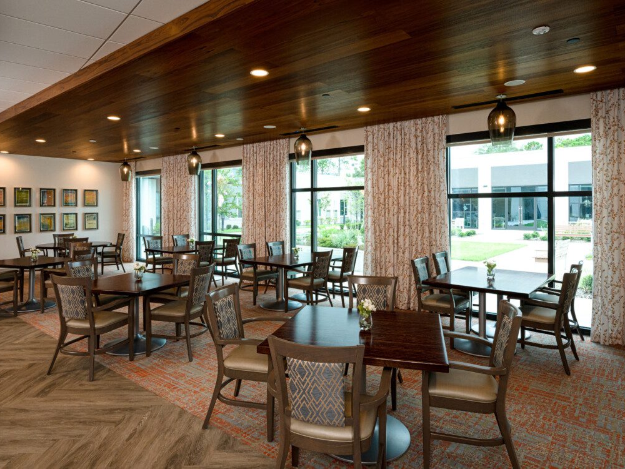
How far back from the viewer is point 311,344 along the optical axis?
2.59 metres

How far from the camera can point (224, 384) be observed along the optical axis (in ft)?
10.0

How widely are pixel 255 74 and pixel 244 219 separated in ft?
15.9

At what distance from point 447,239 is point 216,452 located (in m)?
4.46

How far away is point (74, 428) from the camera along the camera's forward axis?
2958 mm

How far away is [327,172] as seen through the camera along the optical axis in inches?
299

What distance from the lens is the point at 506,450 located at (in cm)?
266

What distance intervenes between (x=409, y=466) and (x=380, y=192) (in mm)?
4595

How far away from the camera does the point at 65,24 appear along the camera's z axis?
3.19 metres

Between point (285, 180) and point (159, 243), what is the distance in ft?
10.1

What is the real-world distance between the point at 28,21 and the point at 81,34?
364 mm

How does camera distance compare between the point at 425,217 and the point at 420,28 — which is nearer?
the point at 420,28

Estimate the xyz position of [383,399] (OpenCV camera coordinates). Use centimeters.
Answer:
(39, 90, 222)

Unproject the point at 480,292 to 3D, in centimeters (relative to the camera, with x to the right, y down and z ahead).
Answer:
(180, 62, 436)

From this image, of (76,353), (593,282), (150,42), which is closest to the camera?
(150,42)

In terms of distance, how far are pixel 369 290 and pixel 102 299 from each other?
11.5 feet

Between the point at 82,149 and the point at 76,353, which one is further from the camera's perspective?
the point at 82,149

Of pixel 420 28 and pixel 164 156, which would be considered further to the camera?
pixel 164 156

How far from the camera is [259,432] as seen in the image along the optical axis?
292 cm

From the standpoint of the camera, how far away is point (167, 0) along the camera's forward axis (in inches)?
111

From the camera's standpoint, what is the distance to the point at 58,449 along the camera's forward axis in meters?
2.71

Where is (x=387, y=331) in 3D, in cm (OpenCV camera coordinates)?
(53, 68, 287)

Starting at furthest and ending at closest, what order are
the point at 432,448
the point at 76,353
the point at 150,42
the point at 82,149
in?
the point at 82,149 > the point at 76,353 > the point at 150,42 > the point at 432,448
